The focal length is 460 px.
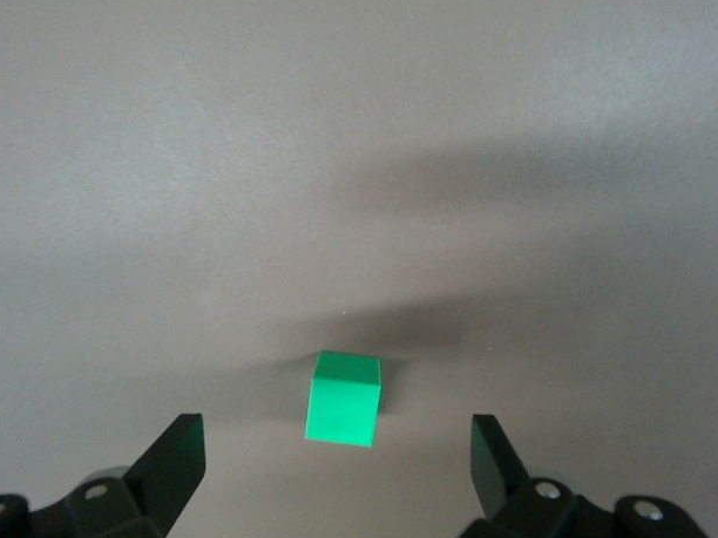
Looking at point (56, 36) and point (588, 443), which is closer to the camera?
point (56, 36)

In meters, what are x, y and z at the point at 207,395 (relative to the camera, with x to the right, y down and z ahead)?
(-0.086, 0.072, 0.257)

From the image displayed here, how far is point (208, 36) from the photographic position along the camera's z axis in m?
0.220

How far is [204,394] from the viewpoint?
10.13 inches

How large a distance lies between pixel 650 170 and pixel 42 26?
0.307 meters

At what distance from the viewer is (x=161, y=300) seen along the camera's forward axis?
0.248 meters

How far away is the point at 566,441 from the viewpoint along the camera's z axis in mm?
254

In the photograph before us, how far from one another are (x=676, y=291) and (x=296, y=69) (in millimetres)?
227

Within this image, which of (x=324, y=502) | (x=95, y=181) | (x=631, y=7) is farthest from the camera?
(x=324, y=502)

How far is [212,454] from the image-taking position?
0.867ft

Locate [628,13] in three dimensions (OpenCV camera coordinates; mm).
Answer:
(127, -120, 211)

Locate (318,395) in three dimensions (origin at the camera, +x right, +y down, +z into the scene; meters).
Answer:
(-0.019, 0.061, 0.219)

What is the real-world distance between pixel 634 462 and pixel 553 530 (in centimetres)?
21.1

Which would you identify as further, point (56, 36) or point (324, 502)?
point (324, 502)

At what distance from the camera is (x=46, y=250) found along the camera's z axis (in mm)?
244

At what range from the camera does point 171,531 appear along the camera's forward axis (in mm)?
275

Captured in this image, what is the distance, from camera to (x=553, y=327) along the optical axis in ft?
0.793

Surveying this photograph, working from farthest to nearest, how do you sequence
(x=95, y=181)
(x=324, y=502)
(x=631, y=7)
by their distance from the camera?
(x=324, y=502) > (x=95, y=181) > (x=631, y=7)

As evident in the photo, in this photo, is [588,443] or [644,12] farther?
[588,443]

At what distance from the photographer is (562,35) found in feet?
0.702

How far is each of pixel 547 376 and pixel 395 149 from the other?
0.486 feet

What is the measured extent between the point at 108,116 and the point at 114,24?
43 millimetres

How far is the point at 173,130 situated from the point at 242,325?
0.349 ft
